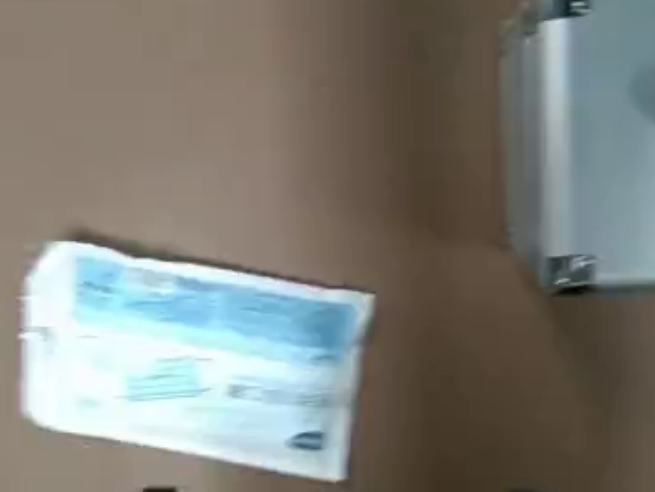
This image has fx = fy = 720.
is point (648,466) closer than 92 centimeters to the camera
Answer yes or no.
Yes

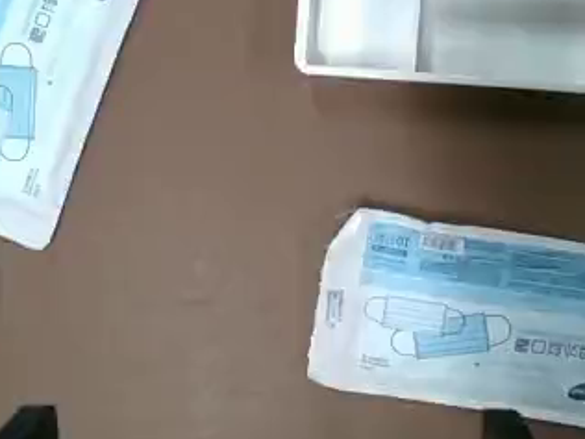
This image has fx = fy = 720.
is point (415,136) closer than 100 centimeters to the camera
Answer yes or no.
Yes

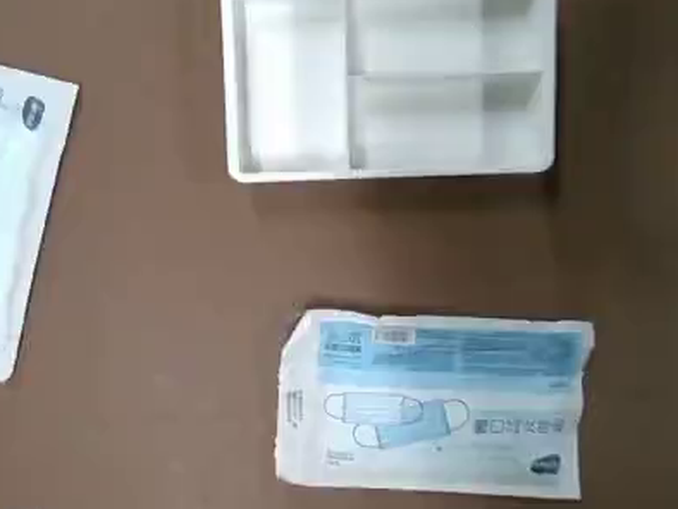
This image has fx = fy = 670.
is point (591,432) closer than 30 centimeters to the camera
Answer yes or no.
No

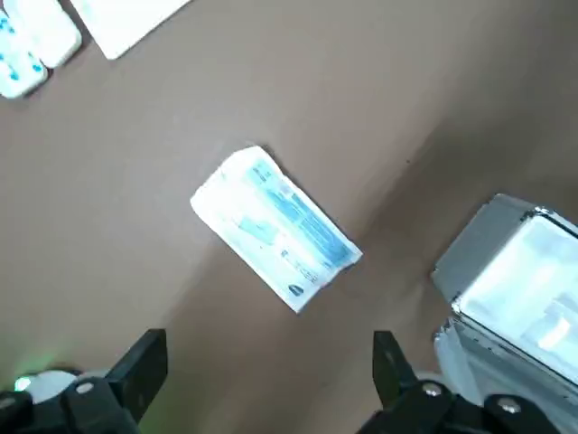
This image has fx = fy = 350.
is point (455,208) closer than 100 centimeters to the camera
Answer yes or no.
Yes

